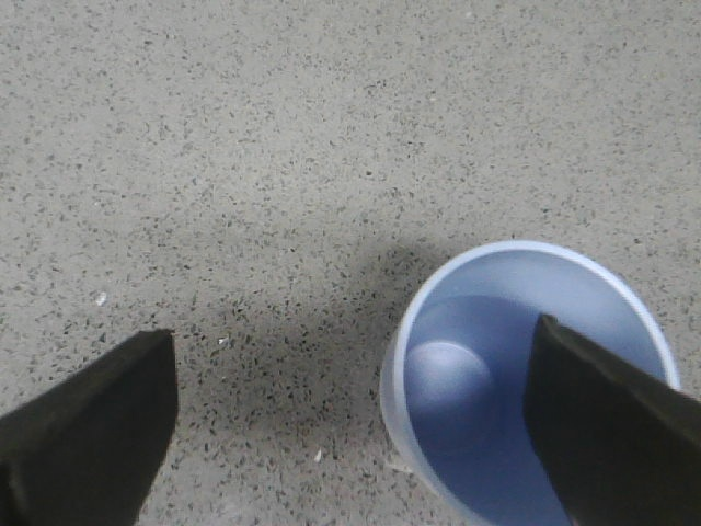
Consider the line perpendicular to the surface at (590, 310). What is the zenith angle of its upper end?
85°
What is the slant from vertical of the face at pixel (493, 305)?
4°
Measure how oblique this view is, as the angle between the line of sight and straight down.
17°
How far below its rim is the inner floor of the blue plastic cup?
10 centimetres
